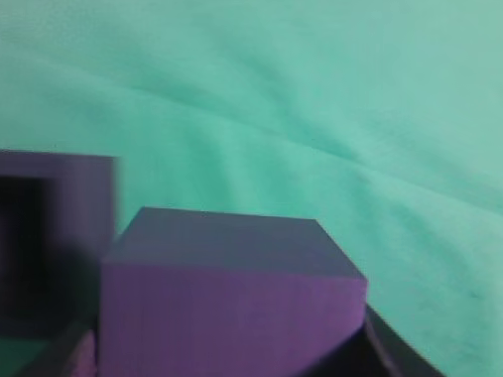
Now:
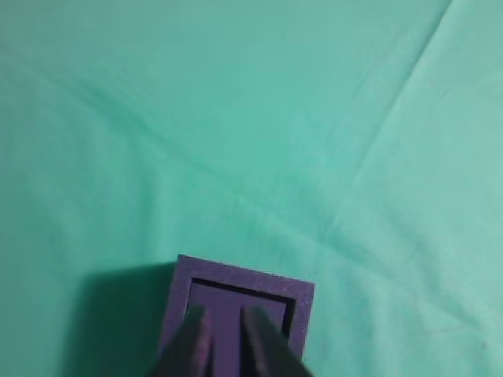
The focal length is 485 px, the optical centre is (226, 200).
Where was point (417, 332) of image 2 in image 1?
[282, 181]
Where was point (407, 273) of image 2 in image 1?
[261, 109]
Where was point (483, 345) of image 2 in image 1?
[363, 181]
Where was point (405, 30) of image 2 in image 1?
out of view
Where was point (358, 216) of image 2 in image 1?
[190, 46]
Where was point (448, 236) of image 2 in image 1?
[308, 51]
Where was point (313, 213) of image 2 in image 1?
[130, 53]
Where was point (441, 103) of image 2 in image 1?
out of view
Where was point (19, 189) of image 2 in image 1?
out of view
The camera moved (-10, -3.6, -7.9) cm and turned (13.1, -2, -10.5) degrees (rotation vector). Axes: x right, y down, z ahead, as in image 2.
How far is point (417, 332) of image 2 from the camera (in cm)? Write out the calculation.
In image 1: (282, 181)
Lens distortion: small
With the camera's turn undone = (282, 181) rotated by (-13.1, 2, 10.5) degrees = (293, 305)
Parallax in x = 293 - 417 = -124 px
Pixels from centre = 293 - 226 = 67 px
Depth = (focal length * move right - pixels from centre * move ahead) / parallax = (485 * (-10) - 67 * (-7.9)) / (-124) = (-4850 - (-529.3)) / (-124) = -4320.7 / (-124) = 34.8 cm
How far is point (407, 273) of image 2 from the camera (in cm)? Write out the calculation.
In image 1: (261, 109)
Lens distortion: small
With the camera's turn undone = (261, 109) rotated by (-13.1, 2, 10.5) degrees = (283, 230)
Parallax in x = 283 - 407 = -124 px
Pixels from centre = 283 - 226 = 57 px
Depth = (focal length * move right - pixels from centre * move ahead) / parallax = (485 * (-10) - 57 * (-7.9)) / (-124) = (-4850 - (-450.3)) / (-124) = -4399.7 / (-124) = 35.5 cm
